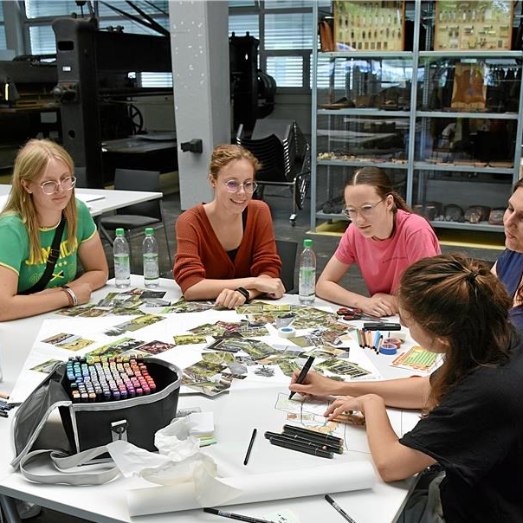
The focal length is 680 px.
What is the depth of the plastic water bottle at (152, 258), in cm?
316.8
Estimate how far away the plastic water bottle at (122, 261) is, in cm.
312.3
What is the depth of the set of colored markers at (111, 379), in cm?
174.8
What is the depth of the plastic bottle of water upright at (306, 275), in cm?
291.8
